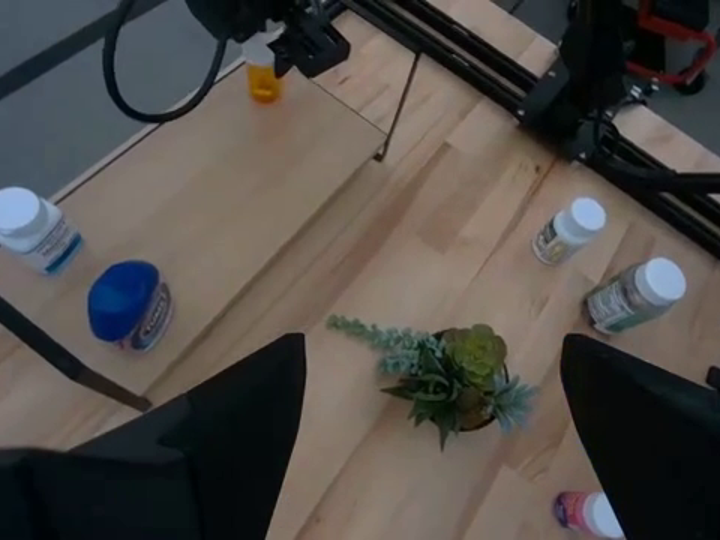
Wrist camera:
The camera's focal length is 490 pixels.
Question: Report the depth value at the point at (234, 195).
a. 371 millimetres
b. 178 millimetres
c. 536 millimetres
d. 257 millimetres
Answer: c

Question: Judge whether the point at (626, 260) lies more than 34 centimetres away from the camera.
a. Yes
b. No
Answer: a

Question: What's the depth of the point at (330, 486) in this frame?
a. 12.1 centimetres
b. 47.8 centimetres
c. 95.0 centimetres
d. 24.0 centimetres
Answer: b

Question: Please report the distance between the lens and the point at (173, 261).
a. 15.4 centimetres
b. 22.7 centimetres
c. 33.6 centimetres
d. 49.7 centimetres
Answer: d

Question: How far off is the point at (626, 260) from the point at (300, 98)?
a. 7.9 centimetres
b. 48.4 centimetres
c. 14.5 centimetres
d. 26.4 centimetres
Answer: b

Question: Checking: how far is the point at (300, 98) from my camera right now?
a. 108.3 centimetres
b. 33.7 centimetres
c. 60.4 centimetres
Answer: c

